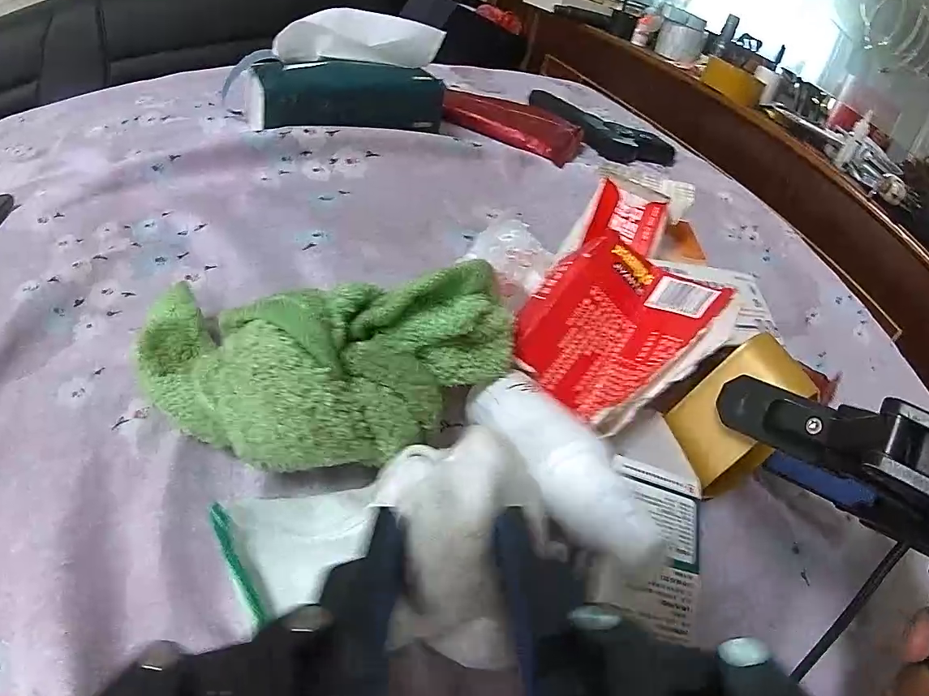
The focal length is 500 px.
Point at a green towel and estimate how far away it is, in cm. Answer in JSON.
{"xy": [324, 365], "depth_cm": 13.7}
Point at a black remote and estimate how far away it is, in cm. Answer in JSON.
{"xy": [600, 126], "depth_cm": 46.2}
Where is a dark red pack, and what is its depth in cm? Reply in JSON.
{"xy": [511, 126], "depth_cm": 40.8}
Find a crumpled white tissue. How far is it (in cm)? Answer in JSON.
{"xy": [454, 552], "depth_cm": 11.4}
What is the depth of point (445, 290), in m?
0.164
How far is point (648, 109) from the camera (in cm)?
76.7
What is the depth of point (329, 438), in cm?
13.9
